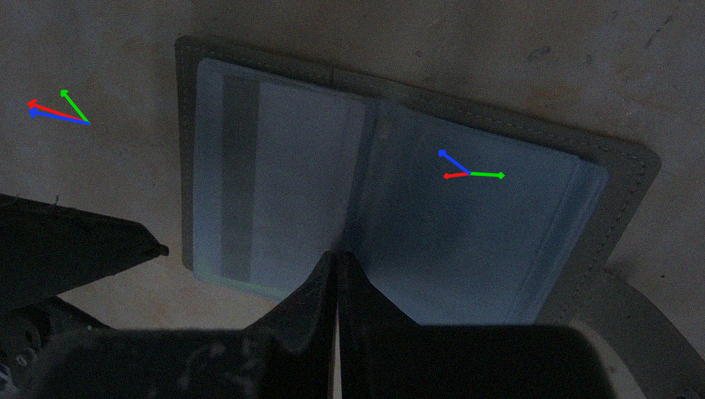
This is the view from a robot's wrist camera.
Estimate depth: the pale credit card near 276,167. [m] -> In this image, the depth of the pale credit card near 276,167 is roughly 0.142 meters.
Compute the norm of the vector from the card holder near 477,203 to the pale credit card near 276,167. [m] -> The actual distance between the card holder near 477,203 and the pale credit card near 276,167 is close to 0.073 meters.
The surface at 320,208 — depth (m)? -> Measured from the camera, the surface at 320,208 is 0.143 meters away.
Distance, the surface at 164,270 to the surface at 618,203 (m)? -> The distance of the surface at 164,270 from the surface at 618,203 is about 0.204 meters.
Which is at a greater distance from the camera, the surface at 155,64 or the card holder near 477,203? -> Given the surface at 155,64 and the card holder near 477,203, the farther one from the lens is the surface at 155,64.
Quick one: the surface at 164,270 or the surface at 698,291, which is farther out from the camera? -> Of the surface at 698,291 and the surface at 164,270, the camera is farther from the surface at 164,270.
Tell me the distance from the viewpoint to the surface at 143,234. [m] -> Measured from the camera, the surface at 143,234 is 0.120 meters away.
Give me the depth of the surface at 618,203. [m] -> Measured from the camera, the surface at 618,203 is 0.116 meters away.
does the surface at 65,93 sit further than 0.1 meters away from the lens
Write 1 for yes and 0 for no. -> 1
